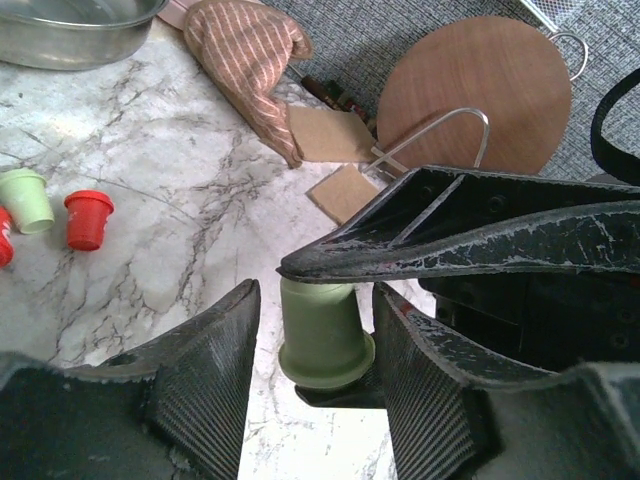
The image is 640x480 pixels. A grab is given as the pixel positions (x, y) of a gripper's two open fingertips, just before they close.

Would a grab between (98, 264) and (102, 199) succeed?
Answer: Yes

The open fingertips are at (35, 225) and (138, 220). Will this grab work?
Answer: No

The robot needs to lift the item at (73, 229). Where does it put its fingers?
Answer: [[75, 189], [88, 273]]

